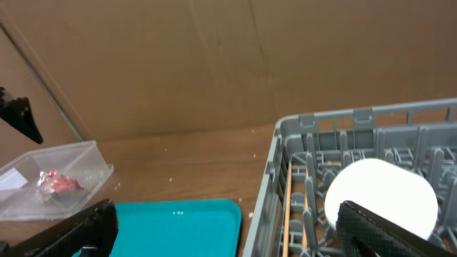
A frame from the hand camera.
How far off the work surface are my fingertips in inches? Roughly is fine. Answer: 10 inches.
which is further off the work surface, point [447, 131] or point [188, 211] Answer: Point [447, 131].
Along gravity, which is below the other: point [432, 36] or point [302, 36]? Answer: Point [432, 36].
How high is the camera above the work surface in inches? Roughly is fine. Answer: 13 inches.
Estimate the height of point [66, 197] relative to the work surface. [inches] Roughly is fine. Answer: 2 inches.
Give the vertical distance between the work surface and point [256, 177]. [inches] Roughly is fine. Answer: 0 inches.
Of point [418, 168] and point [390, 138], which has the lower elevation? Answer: Point [418, 168].
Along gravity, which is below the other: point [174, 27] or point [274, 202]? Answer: Point [274, 202].
